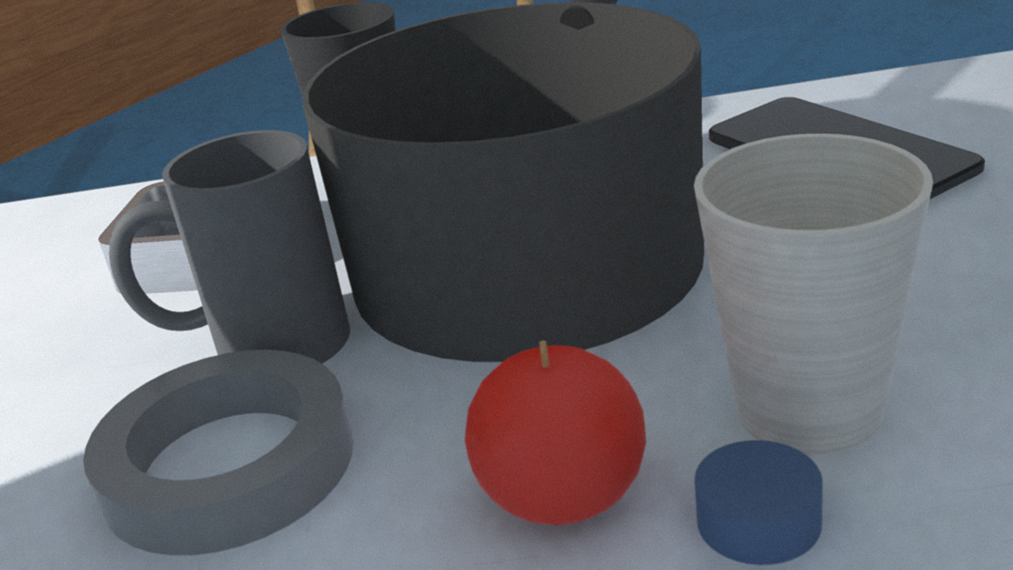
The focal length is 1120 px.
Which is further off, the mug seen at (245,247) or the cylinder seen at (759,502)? The mug is deeper.
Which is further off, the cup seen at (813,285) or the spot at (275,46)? The spot at (275,46) is deeper.
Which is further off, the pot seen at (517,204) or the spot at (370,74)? The spot at (370,74) is deeper.
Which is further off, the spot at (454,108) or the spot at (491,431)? The spot at (454,108) is deeper.
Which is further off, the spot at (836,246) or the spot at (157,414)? The spot at (157,414) is deeper.
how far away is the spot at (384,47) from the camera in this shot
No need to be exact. I'd estimate 629 mm.
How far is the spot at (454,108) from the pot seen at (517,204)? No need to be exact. About 193 mm, straight-line.
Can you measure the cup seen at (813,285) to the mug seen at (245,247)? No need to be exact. Around 257 mm.
